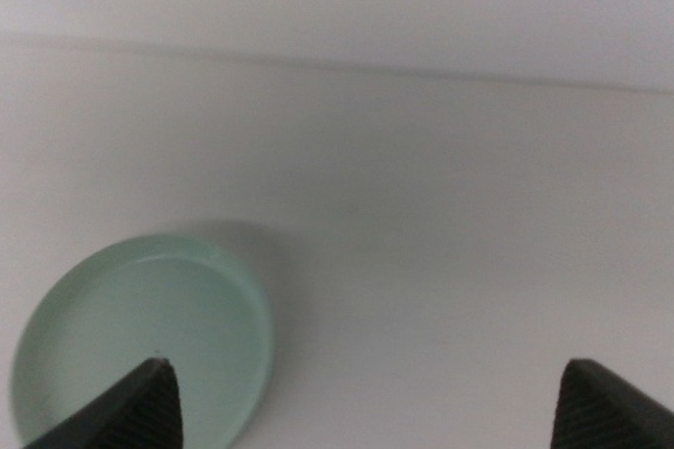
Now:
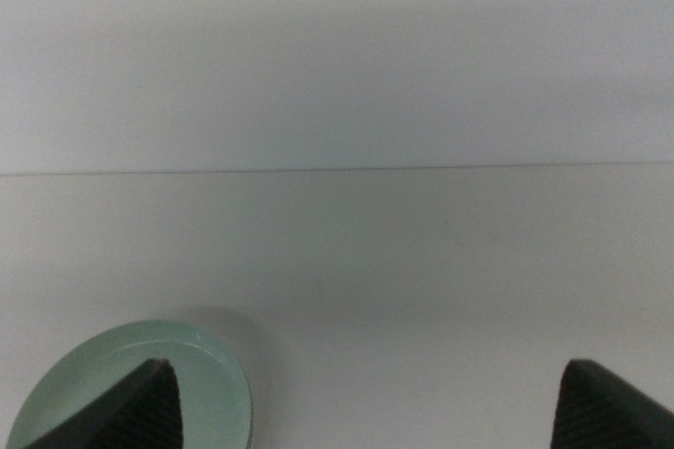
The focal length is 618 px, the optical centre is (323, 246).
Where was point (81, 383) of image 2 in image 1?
[93, 296]
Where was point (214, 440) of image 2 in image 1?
[230, 372]
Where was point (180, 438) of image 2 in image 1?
on the gripper
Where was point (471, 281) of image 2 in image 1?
[522, 225]
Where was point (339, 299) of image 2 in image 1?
[372, 230]
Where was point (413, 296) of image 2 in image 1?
[454, 236]
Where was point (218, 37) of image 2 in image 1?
out of view
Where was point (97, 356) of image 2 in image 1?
[110, 268]
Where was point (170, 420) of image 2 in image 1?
on the gripper
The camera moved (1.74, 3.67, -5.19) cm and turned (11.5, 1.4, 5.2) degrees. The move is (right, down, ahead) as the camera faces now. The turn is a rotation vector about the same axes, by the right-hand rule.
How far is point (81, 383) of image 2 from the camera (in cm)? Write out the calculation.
In image 1: (93, 296)
Lens distortion: small
With the camera's turn undone = (93, 296) rotated by (-11.5, -1.4, -5.2) degrees = (77, 449)
Parallax in y = 449 - 383 = 66 px
Pixels from centre = 449 - 246 = 203 px
Depth = (focal length * move down - pixels from centre * move ahead) / parallax = (618 * 3.67 - 203 * (-5.19)) / 66 = (2268.06 - (-1053.57)) / 66 = 3321.63 / 66 = 50.3 cm
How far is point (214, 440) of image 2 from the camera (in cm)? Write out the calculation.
In image 1: (230, 372)
Lens distortion: small
With the camera's turn undone = (230, 372) rotated by (-11.5, -1.4, -5.2) degrees = (226, 519)
Parallax in y = 519 - 440 = 79 px
Pixels from centre = 519 - 246 = 273 px
Depth = (focal length * move down - pixels from centre * move ahead) / parallax = (618 * 3.67 - 273 * (-5.19)) / 79 = (2268.06 - (-1416.87)) / 79 = 3684.93 / 79 = 46.6 cm
